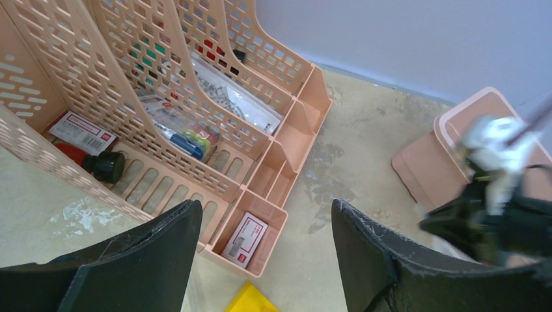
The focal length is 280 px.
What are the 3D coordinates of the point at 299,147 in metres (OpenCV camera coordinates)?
(0.031, -0.019, 0.459)

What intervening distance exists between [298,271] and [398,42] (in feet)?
1.523

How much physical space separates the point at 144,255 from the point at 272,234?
0.291 meters

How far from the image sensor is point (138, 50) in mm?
338

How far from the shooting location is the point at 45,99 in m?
0.323

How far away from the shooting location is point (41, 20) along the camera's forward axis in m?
0.219

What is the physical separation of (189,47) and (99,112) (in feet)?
0.526

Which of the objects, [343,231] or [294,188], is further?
[294,188]

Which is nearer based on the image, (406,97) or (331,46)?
(331,46)

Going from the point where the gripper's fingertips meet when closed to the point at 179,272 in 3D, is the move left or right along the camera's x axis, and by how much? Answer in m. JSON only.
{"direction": "left", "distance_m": 0.034}

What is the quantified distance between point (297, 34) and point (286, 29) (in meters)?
0.022

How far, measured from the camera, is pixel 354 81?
0.598 meters

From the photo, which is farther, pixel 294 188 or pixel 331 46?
pixel 331 46

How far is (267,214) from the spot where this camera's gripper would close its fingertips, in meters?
0.232

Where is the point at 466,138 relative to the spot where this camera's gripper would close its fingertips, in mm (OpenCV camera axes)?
(165, -42, 86)

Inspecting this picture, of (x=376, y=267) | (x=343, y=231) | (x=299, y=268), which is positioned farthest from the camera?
(x=299, y=268)

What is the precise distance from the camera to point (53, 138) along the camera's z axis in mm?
357

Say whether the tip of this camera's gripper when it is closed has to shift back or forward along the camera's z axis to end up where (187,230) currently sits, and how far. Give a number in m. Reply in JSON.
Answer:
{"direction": "back", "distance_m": 0.023}

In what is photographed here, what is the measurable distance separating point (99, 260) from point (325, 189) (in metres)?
0.426

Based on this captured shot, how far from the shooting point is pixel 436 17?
49.0 cm

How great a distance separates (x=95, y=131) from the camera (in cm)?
36.7

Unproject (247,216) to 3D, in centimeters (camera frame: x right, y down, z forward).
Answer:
(-4.7, 8.3, 39.7)

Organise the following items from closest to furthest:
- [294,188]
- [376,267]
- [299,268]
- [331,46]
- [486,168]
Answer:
1. [376,267]
2. [486,168]
3. [299,268]
4. [294,188]
5. [331,46]

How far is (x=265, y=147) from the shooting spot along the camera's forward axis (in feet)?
1.295

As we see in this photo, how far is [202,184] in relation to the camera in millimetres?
396

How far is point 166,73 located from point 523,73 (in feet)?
2.439

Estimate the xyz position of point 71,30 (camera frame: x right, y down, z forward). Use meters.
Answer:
(-0.162, -0.100, 0.215)
